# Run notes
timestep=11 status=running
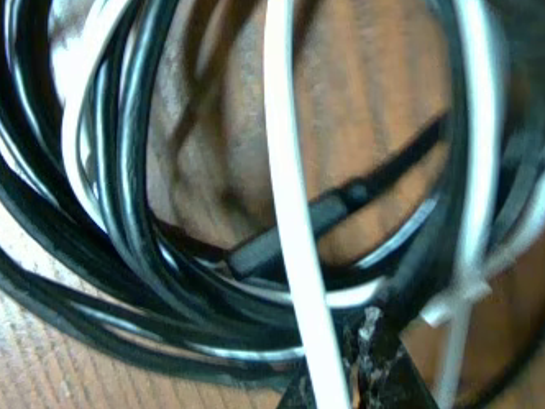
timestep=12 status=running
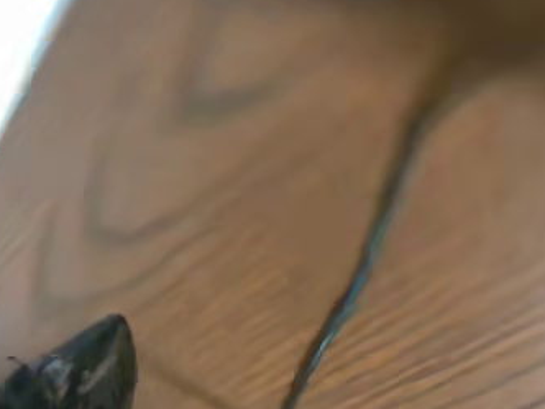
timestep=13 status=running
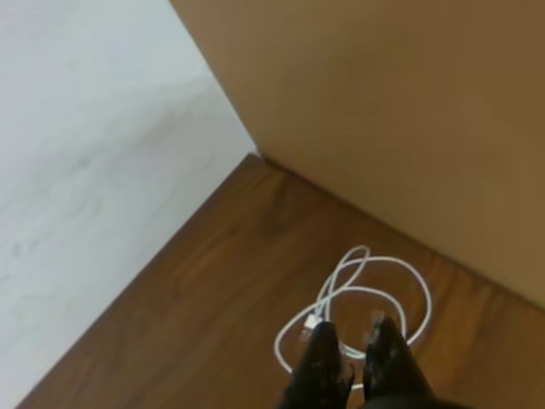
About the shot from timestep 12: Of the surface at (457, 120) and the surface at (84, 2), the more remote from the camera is the surface at (84, 2).
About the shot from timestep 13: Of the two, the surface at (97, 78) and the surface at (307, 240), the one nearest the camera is the surface at (97, 78).
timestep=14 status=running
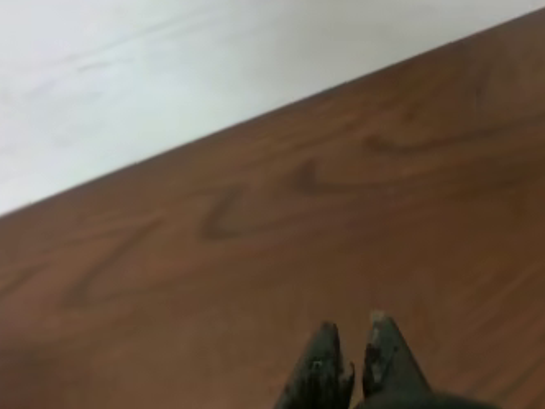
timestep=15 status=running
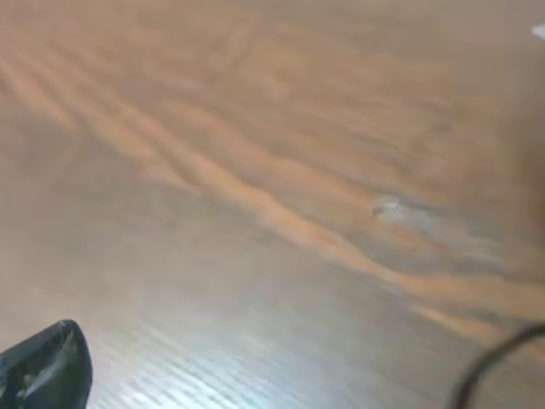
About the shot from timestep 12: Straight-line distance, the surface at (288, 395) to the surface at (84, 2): 22 cm.
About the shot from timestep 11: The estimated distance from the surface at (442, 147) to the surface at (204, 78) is 6 cm.
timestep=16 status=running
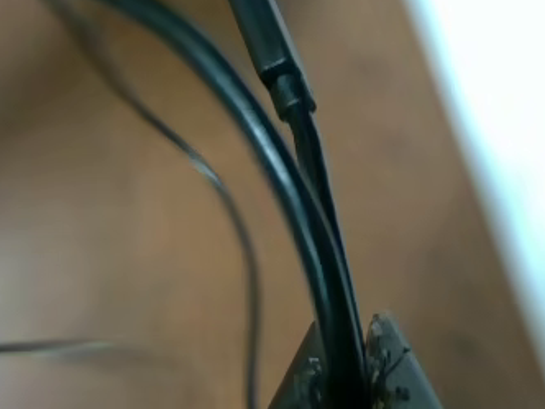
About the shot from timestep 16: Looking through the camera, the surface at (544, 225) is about 51 cm away.
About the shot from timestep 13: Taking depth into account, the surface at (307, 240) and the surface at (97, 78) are 26 cm apart.
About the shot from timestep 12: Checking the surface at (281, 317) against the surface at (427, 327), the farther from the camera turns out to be the surface at (281, 317).
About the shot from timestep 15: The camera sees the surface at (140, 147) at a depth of 36 cm.
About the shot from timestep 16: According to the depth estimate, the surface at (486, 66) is 53 cm from the camera.
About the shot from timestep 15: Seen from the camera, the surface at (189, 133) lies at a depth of 35 cm.
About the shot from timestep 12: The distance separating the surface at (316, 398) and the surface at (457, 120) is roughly 14 cm.
